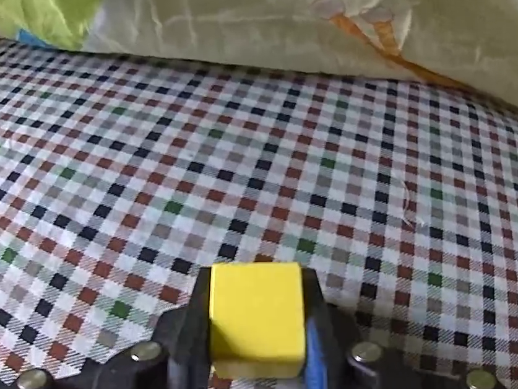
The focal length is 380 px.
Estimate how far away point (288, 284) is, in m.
0.097
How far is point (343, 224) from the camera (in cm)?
15.5
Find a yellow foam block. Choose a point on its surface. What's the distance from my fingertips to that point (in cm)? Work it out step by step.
Where the fingertips would meet: pixel (255, 284), depth ≈ 13.1 cm
Yellow foam block: pixel (255, 302), depth ≈ 9.4 cm
Forward = object depth − fingertip depth = 9.4 − 13.1 = -3.7 cm
Right of the fingertips ≈ 0.0 cm
Down from the fingertips ≈ -0.5 cm
Total distance = √(forward² + right² + down²) = √((-3.7)² + 0.0² + (-0.5)²) = 3.7 cm
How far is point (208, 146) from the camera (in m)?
0.179
